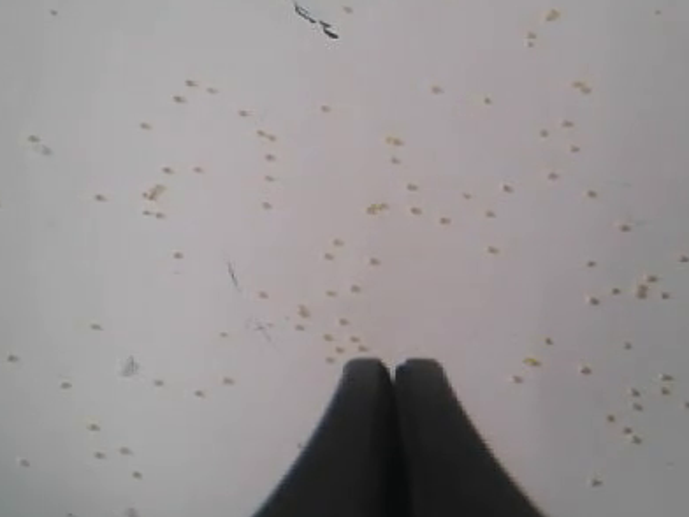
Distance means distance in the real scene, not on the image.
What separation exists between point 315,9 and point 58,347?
0.112 meters

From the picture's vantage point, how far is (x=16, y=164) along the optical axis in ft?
0.765

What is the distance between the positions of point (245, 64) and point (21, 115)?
0.061 meters

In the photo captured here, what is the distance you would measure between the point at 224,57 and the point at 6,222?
73 mm

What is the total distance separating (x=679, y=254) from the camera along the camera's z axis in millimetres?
215

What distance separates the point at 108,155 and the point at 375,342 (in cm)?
8.6

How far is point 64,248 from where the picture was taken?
23.3 cm

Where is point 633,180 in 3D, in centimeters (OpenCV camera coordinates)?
(7.3, -2.0, 21.5)

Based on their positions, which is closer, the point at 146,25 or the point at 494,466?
the point at 494,466

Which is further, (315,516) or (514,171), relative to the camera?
(514,171)

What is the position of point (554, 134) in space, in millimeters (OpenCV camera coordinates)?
(54, -32, 217)

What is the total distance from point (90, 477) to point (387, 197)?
10.7 cm

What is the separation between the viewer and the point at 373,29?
22.0cm

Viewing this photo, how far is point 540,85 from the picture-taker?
21.6 centimetres

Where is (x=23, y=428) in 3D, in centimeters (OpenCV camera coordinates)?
(-8.4, 4.4, 23.7)

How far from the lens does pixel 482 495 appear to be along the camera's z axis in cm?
8.4

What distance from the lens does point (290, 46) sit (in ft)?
0.731

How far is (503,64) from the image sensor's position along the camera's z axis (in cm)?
21.7

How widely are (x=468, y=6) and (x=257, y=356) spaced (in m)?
0.106

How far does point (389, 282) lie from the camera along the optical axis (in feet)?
0.735

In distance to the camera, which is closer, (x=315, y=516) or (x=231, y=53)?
(x=315, y=516)
